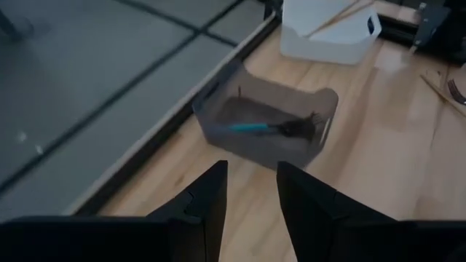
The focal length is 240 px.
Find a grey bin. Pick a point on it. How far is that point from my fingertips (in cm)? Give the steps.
Where the fingertips would meet: at (256, 174), depth ≈ 11.0 cm
Grey bin: at (240, 98), depth ≈ 46.0 cm
Forward = object depth - fingertip depth = 46.0 - 11.0 = 35.0 cm
Right of the fingertips ≈ 0.2 cm
Down from the fingertips ≈ -8.6 cm
Distance = sqrt(forward^2 + right^2 + down^2) = sqrt(35.0^2 + 0.2^2 + (-8.6)^2) = 36.0 cm
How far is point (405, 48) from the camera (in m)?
0.554
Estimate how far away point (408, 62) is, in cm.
52.5
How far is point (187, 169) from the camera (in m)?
0.378
